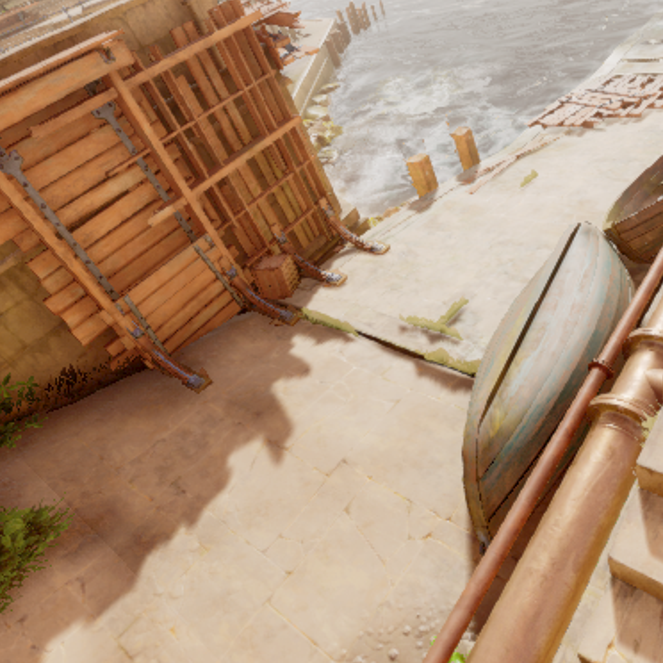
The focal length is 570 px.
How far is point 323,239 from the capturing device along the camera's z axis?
39.4 feet

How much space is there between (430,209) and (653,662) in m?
10.7

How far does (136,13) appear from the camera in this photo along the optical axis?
8896 mm

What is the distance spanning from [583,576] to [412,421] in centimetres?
334

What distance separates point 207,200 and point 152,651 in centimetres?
675

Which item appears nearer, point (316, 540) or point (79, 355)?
point (316, 540)

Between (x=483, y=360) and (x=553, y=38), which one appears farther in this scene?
(x=553, y=38)

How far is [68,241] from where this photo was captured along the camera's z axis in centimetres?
893

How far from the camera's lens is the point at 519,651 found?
13.1 feet

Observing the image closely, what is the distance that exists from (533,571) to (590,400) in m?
1.79

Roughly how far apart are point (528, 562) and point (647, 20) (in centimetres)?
2775

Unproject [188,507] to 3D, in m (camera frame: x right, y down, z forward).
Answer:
(-1.69, 2.12, 7.58)

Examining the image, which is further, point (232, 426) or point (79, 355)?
point (79, 355)

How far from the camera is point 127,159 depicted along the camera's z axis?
29.9 feet

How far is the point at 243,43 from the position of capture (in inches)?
390

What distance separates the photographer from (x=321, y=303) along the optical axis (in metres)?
10.3

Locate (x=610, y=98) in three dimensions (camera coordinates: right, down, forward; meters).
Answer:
(8.26, -6.92, 15.41)

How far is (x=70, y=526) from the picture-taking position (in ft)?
25.4

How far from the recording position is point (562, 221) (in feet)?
34.6

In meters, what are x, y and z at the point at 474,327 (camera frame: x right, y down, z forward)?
(2.23, -0.08, 8.59)

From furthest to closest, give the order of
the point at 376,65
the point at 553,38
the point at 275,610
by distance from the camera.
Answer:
the point at 376,65, the point at 553,38, the point at 275,610

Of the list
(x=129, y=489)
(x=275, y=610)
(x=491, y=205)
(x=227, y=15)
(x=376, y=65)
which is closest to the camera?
(x=275, y=610)

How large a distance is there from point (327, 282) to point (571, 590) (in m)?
7.52
